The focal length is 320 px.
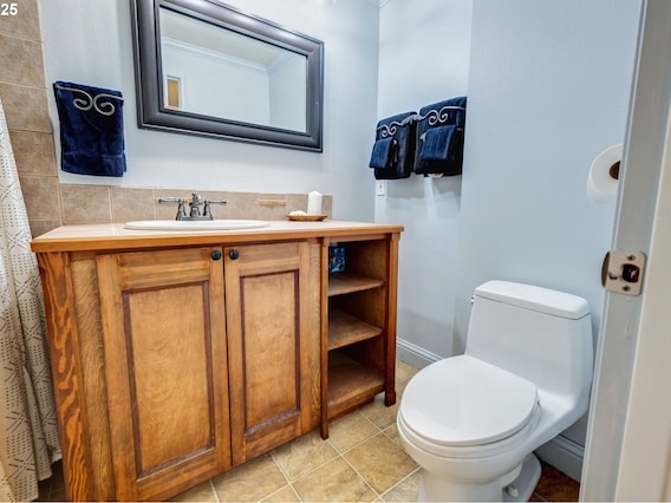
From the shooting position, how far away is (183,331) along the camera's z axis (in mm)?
1043

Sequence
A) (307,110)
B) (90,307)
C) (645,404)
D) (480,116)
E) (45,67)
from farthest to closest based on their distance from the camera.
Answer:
(307,110)
(480,116)
(45,67)
(90,307)
(645,404)

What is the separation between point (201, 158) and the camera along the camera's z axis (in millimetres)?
1527

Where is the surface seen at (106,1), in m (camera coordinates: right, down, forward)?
(-0.89, -0.98, 1.29)

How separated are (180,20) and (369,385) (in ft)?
6.15

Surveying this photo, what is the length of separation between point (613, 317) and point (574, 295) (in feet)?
3.20

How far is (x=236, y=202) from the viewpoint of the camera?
162 centimetres

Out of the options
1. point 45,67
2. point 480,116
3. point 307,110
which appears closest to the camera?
point 45,67

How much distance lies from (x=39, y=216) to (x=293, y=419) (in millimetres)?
1235

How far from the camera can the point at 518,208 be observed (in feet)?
4.49

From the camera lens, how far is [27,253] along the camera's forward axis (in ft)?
3.65

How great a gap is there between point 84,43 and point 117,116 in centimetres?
30

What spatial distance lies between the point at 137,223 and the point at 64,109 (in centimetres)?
53

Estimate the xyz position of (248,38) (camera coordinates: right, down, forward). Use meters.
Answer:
(-0.42, -1.04, 1.59)

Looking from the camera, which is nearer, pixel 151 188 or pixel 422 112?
pixel 151 188

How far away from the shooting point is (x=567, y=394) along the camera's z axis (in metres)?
1.10

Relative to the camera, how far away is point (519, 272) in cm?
139

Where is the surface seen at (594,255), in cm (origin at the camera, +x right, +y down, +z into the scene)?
(94, 2, 116)

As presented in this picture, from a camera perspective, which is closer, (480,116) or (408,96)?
(480,116)

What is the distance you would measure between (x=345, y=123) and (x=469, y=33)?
0.77 meters

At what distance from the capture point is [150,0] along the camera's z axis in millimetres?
1337

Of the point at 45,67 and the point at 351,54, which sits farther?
the point at 351,54

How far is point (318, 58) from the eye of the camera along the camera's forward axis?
5.89 feet
